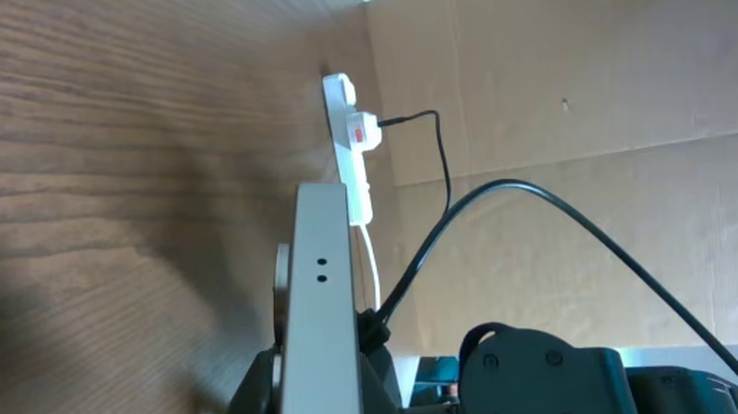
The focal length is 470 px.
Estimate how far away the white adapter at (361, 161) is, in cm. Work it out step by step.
Physical span ≈ 19.6 cm
Edge pixels: (344, 75), (372, 213)
Apparent span = √((372 − 344)² + (213 − 75)²) = 141 px
Distance from the camera = focal length × physical span / apparent span = 470 × 19.6 / 141 = 65.3 cm
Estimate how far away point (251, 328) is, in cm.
36.0
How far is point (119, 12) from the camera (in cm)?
26.5
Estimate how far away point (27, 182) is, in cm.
19.6
